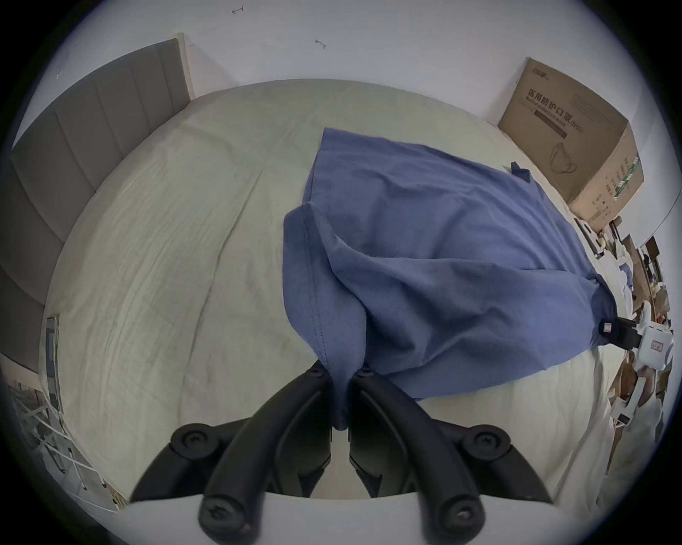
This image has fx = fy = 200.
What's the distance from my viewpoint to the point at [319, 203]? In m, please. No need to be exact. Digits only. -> 0.20
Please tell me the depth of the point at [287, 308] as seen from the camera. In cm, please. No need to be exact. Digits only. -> 14
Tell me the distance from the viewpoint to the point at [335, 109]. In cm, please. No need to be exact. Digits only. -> 35
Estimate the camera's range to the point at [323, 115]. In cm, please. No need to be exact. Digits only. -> 33
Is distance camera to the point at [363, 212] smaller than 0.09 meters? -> no
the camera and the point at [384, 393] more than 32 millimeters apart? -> yes
